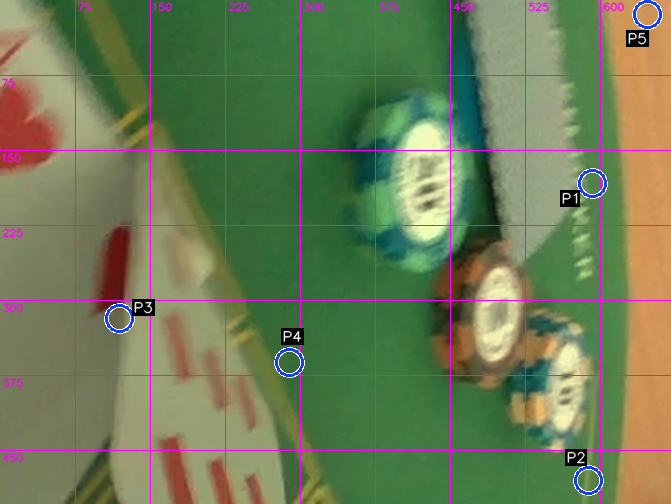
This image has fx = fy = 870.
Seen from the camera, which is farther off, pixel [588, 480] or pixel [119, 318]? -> pixel [588, 480]
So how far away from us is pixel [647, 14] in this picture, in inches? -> 14.5
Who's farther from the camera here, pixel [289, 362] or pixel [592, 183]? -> pixel [592, 183]
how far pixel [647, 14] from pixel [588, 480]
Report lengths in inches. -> 7.5
